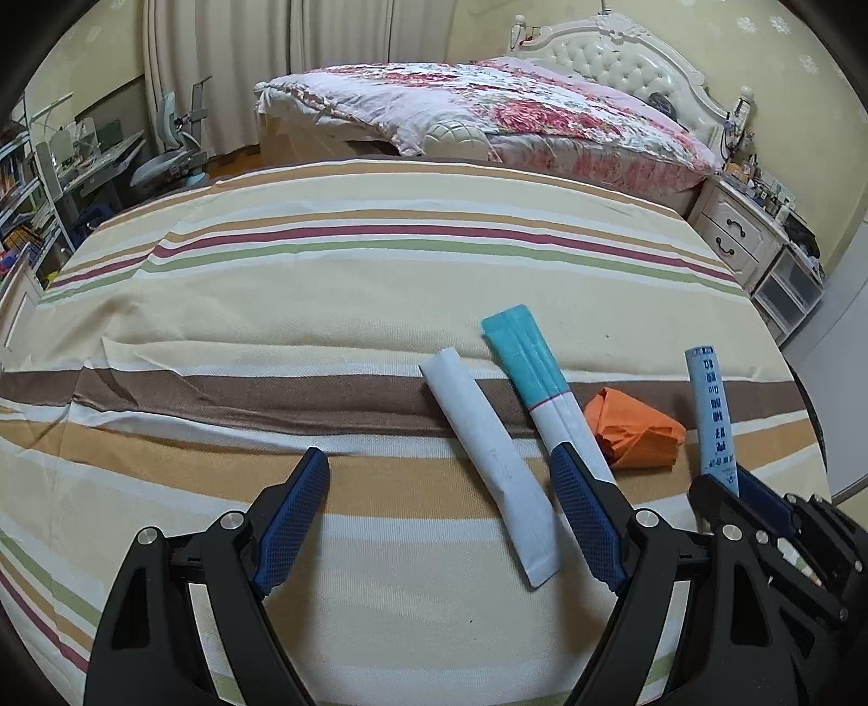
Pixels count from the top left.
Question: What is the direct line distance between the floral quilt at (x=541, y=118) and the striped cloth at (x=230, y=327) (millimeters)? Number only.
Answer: 655

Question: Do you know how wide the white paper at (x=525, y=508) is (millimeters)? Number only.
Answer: 16

